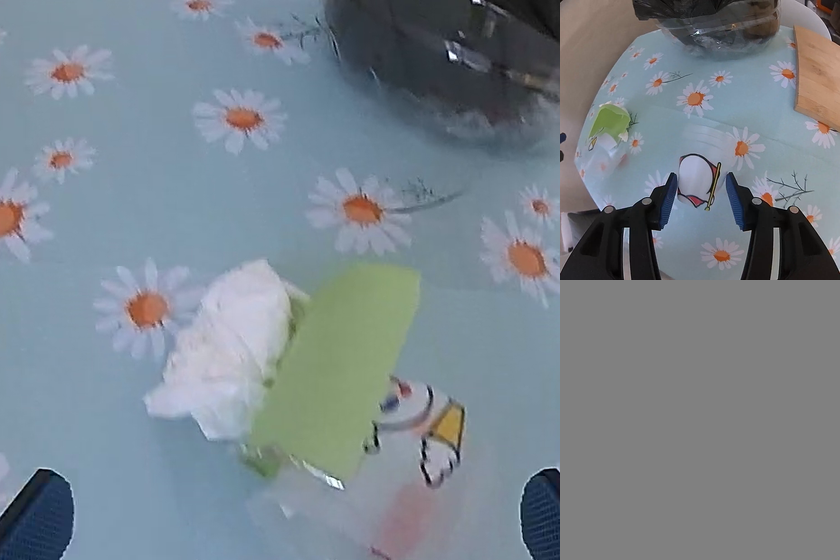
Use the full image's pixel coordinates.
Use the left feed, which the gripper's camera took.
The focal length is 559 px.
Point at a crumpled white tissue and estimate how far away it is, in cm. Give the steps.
Location: (229, 351)
Endpoints: (194, 419), (264, 259)
Size in pixels = √((264 - 194)² + (419 - 259)²) = 175 px
Actual size ≈ 6.7 cm
Depth = focal length · actual size / size in pixels = 559 · 6.7 / 175 = 21.4 cm
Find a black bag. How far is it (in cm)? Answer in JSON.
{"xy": [505, 3], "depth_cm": 24.0}
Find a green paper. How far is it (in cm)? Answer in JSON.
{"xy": [342, 365], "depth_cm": 18.4}
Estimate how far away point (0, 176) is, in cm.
28.6
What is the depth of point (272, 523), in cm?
22.1
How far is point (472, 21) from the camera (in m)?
0.26
